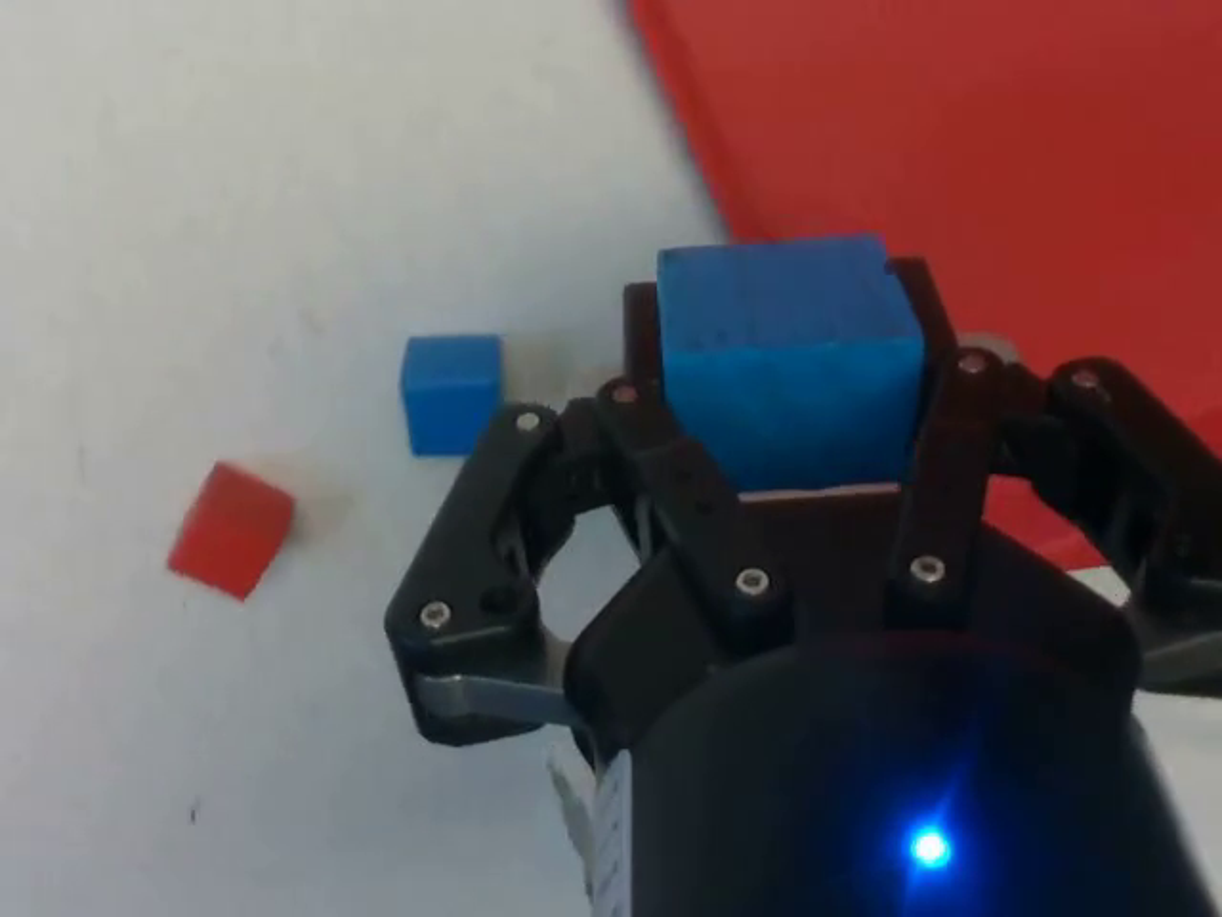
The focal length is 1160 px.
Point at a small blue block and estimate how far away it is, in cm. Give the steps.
Location: (451, 373)
Endpoints: (451, 337), (451, 455)
Span in the image = 455 - 337 = 118 px
Actual span ≈ 3.9 cm
Depth = focal length · actual span / span in the image = 1160 · 3.9 / 118 = 38.3 cm
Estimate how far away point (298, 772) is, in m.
0.49
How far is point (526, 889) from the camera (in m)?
0.54
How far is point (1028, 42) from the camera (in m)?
0.33
